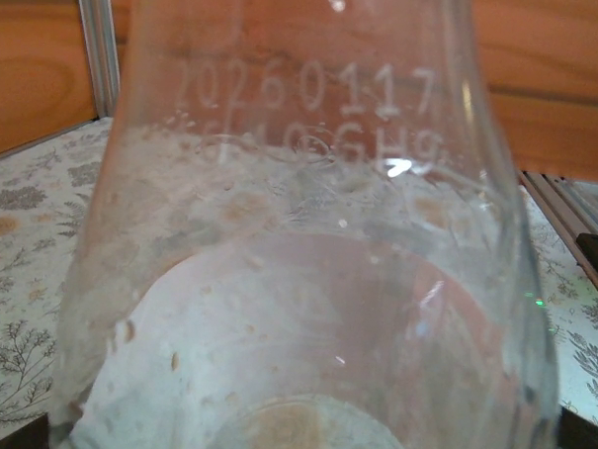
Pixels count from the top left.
The spot at pixel <27, 232> — depth?
A: 21.6 cm
B: 61.8 cm
C: 36.5 cm
C

So how far away from us is the spot at pixel <91, 79> in this picture?
A: 230.1 cm
B: 68.8 cm
C: 420.8 cm
D: 125.8 cm
B

If I drew a straight line from the spot at pixel <69, 30> to the spot at pixel <545, 69>, how long would it be?
A: 273.5 cm
B: 524.2 cm
C: 142.7 cm
D: 74.4 cm
D

closer to camera: the spot at pixel <580, 382> or the spot at pixel <45, 16>?
A: the spot at pixel <580, 382>
B: the spot at pixel <45, 16>
A

Say the depth of the spot at pixel <560, 85>.
A: 56.6 cm
B: 518.9 cm
C: 118.5 cm
D: 248.0 cm
A

The spot at pixel <91, 79> to the spot at pixel <580, 382>, how far?
A: 118.6 cm
B: 80.3 cm
C: 175.3 cm
B

Estimate depth: the spot at pixel <69, 30>.
A: 23.8 cm
B: 38.4 cm
C: 61.9 cm
D: 14.7 cm
C

